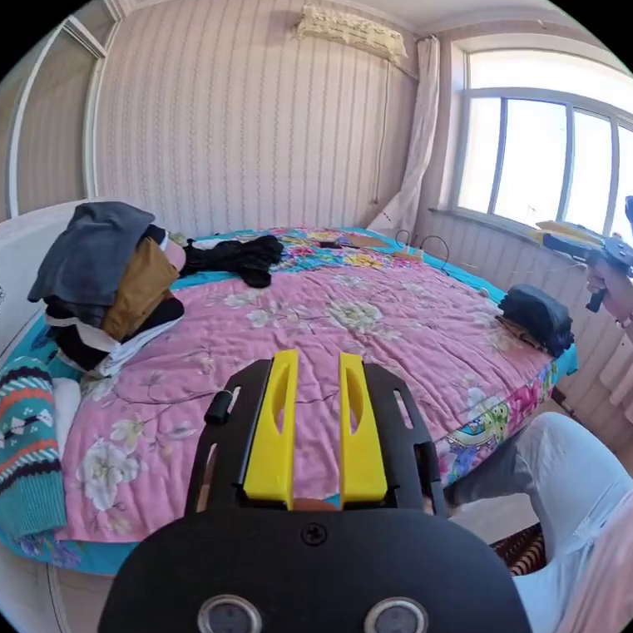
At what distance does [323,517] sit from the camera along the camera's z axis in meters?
0.043

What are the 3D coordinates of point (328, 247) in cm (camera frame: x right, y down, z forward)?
(6.8, -41.6, 139.0)

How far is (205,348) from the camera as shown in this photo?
1.667 ft

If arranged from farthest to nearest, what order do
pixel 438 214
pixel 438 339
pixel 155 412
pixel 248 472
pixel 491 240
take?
pixel 438 214
pixel 491 240
pixel 438 339
pixel 155 412
pixel 248 472

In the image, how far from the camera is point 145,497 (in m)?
0.211

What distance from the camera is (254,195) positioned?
181.0 cm

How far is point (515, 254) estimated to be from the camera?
4.380 ft

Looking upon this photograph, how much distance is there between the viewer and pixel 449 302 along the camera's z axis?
2.755 feet

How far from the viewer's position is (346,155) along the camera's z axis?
186.3cm

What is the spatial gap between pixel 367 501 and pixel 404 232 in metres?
2.371

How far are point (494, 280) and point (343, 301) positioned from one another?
153.6 cm

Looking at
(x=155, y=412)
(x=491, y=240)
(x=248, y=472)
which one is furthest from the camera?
(x=491, y=240)

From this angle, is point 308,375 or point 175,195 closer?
point 308,375

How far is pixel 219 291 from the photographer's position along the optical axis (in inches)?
31.00

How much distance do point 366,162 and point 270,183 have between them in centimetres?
90.4

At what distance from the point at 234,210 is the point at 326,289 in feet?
4.738

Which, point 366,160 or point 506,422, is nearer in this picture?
point 506,422

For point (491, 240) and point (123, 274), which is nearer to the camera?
point (123, 274)

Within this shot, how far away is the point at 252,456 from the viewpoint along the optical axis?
65mm

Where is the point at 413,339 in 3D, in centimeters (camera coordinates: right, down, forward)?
(26.0, 5.7, 59.2)

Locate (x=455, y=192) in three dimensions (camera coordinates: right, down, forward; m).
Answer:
(1.276, -1.208, 1.832)

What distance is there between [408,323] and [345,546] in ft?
2.249

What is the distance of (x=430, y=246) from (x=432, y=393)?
204.6cm
